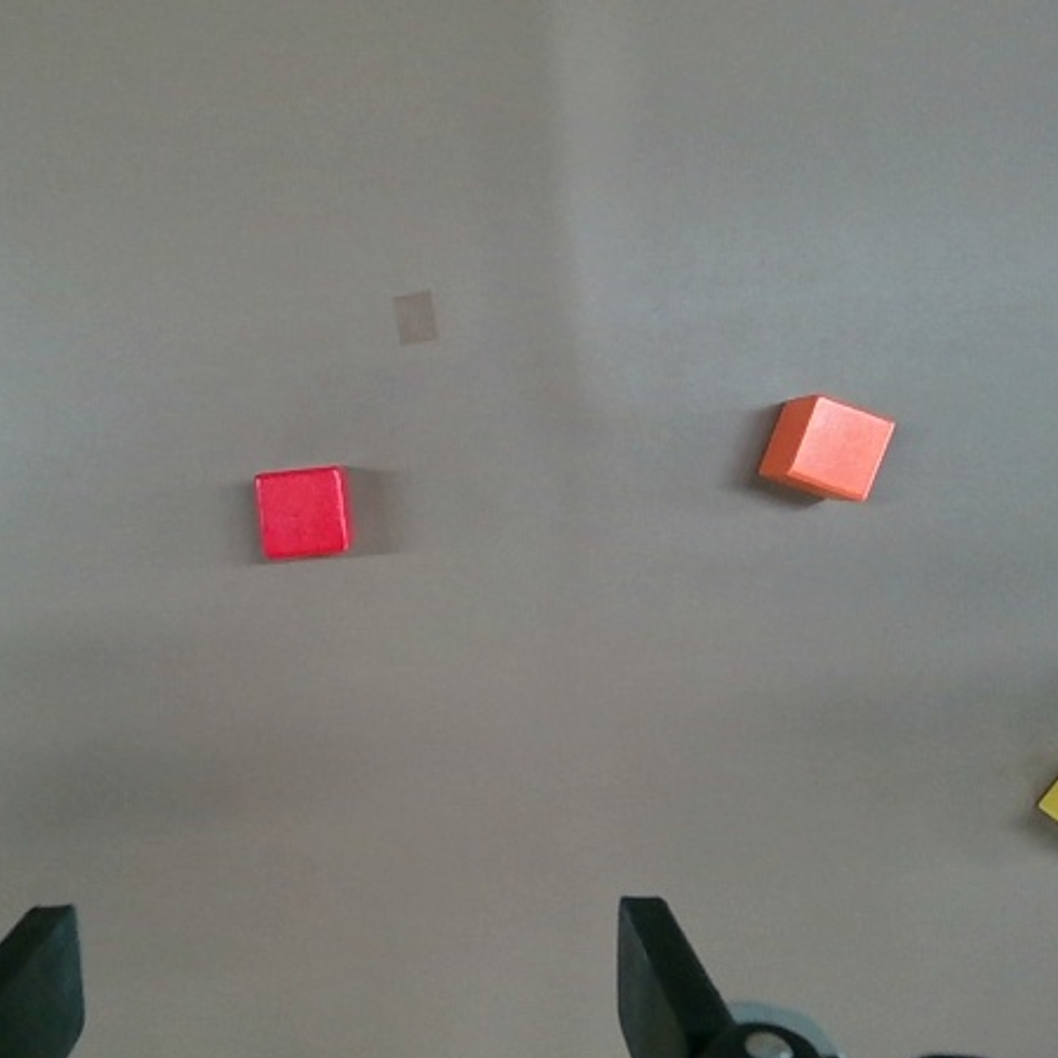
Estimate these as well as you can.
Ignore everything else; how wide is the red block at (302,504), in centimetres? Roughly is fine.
about 5 centimetres
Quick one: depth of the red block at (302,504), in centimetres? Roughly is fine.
about 53 centimetres
